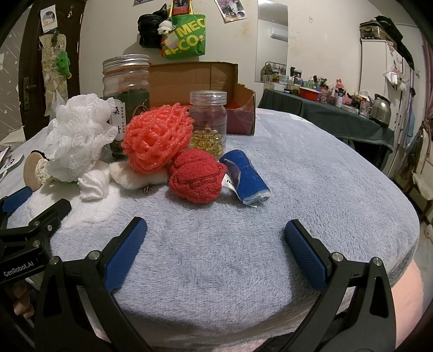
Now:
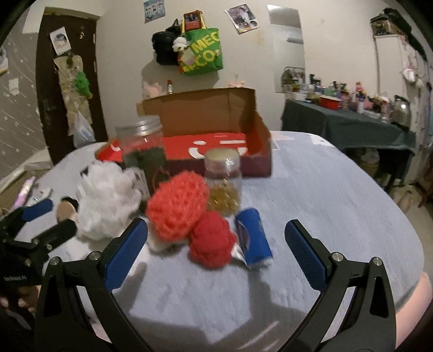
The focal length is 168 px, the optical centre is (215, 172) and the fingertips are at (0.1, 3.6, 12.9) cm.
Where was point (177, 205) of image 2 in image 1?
[160, 123]
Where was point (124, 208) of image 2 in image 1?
[97, 137]
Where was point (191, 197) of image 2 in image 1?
[175, 123]
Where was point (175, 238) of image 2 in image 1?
[154, 165]
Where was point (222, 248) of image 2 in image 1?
[211, 175]
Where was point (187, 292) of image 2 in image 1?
[166, 236]
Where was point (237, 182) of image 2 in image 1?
[222, 124]
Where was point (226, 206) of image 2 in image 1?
[210, 149]
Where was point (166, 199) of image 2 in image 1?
[147, 118]
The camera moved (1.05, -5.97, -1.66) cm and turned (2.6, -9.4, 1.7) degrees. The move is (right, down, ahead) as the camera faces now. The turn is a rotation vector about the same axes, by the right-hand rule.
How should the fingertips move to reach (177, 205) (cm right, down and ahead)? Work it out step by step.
Match in image 1: (160, 123)
Lens distortion: small
Corrected for the turn = (160, 123) rotated by (-2.6, 9.4, -1.7) degrees = (188, 134)
Disparity in y = 134 − 205 = -71 px
Pixels from centre = 134 − 172 = -38 px
Depth = (focal length × move down − pixels from centre × move ahead) ÷ disparity = (168 × (-5.97) − (-38) × (-1.66)) ÷ (-71) = (-1002.96 − 63.08) ÷ (-71) = -1066.04 ÷ (-71) = 15.0 cm
Right of the camera = (x − centre x) × depth ÷ focal length = (177 − 215) × 15.0 ÷ 168 = -3.4 cm
Down from the camera = (y − centre y) × depth ÷ focal length = (205 − 172) × 15.0 ÷ 168 = 2.9 cm
From the fingertips = (right, down, depth) − fingertips = (-3.4, 2.9, 15.0) − (0.1, 3.6, 12.9) = (-3.5, -0.7, 2.1) cm
Would the fingertips close on that exact spot? no
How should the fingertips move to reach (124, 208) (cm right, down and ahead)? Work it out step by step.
Match in image 1: (97, 137)
Lens distortion: too large to triangulate
Depth by eye ≈ 15.4 cm
Right of the camera ≈ -9.5 cm
Down from the camera ≈ 3.7 cm
From the fingertips = (right, down, depth) − fingertips = (-9.5, 3.7, 15.4) − (0.1, 3.6, 12.9) = (-9.6, 0.1, 2.5) cm
Would the fingertips close on that exact spot? no
